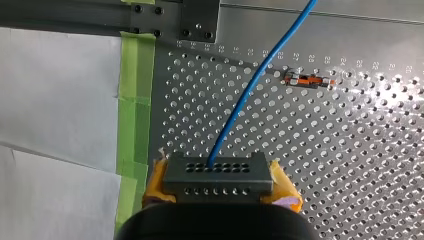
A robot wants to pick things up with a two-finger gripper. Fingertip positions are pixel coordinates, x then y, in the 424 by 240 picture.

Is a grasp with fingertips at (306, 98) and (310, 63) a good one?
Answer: Yes

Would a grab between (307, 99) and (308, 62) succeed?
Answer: Yes

